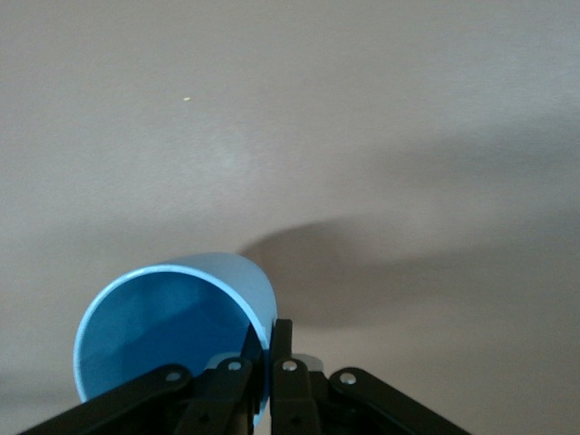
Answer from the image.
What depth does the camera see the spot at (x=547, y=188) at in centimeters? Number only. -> 22
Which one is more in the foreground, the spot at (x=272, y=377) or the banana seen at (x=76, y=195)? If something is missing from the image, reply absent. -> absent
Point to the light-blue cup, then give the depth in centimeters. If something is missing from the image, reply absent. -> (x=173, y=326), 20 cm
